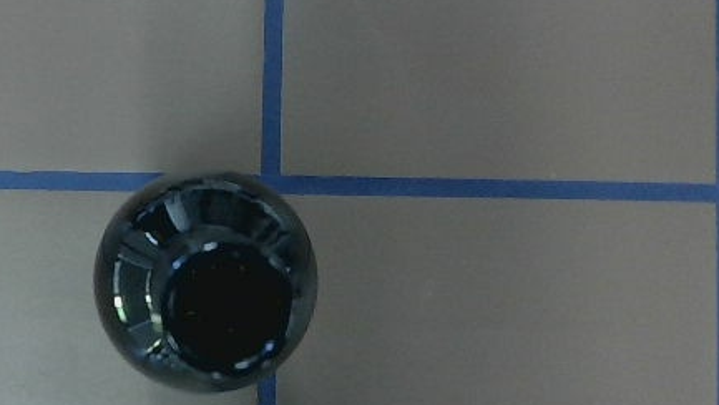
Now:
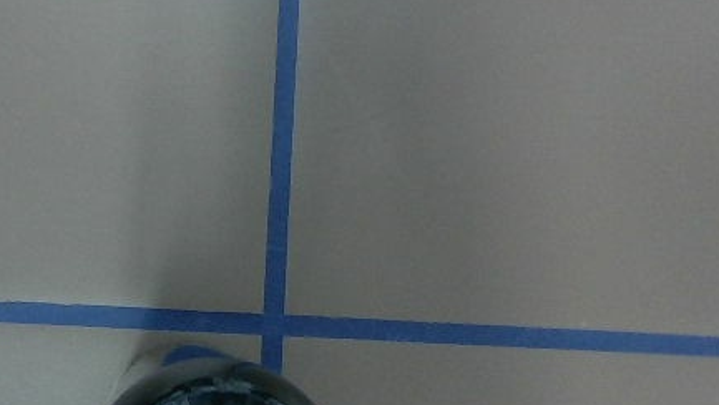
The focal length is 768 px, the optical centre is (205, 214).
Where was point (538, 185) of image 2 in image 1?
[513, 49]
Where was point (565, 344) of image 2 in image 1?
[538, 193]
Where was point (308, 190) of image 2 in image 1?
[299, 61]
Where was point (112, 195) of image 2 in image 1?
[121, 73]
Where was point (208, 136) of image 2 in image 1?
[206, 16]
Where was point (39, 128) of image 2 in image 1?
[53, 15]
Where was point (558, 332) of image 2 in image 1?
[532, 183]
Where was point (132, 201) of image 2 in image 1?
[140, 78]
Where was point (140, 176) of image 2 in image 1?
[146, 55]
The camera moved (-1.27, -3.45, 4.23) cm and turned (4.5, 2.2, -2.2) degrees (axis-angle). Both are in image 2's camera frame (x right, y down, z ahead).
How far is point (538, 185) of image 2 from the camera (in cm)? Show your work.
In image 1: (513, 49)
Lens distortion: small
Corrected for the turn = (513, 49) rotated by (-4.5, -2.2, 2.2) degrees = (480, 124)
Shift in y = 124 - 185 = -61 px
Pixels from centre = 124 - 214 = -90 px
Depth = (focal length × move down - pixels from centre × move ahead) / shift = (768 × (-3.45) - (-90) × 4.23) / (-61) = (-2649.6 - (-380.7)) / (-61) = -2268.9 / (-61) = 37.2 cm
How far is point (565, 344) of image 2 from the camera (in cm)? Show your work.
In image 1: (538, 193)
Lens distortion: small
Corrected for the turn = (538, 193) rotated by (-4.5, -2.2, 2.2) degrees = (503, 265)
Shift in y = 265 - 344 = -79 px
Pixels from centre = 265 - 214 = 51 px
Depth = (focal length × move down - pixels from centre × move ahead) / shift = (768 × (-3.45) - 51 × 4.23) / (-79) = (-2649.6 - 215.73) / (-79) = -2865.33 / (-79) = 36.3 cm
